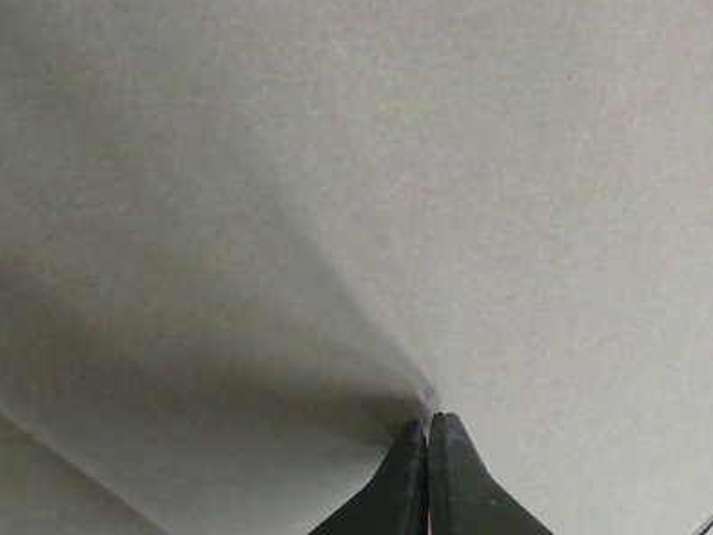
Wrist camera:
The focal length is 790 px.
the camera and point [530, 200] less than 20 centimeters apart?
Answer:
yes
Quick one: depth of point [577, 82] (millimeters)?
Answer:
Maybe 135 millimeters.
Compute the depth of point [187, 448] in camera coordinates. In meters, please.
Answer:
The camera is 0.126 meters from point [187, 448].
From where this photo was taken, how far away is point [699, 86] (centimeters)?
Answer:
I'd estimate 14.9 centimeters.
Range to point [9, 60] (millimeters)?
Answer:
95 millimeters, roughly.
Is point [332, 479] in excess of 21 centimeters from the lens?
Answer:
no
